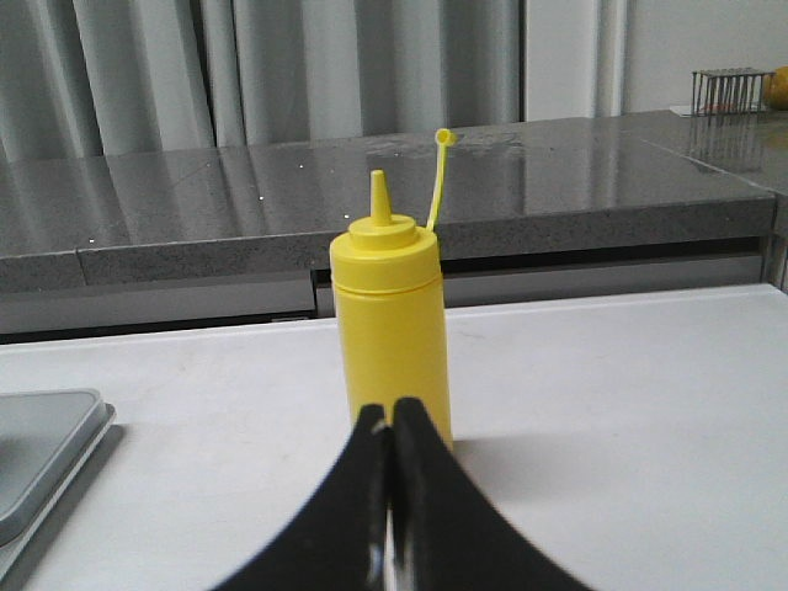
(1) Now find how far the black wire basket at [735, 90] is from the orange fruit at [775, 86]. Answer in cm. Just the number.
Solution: 6
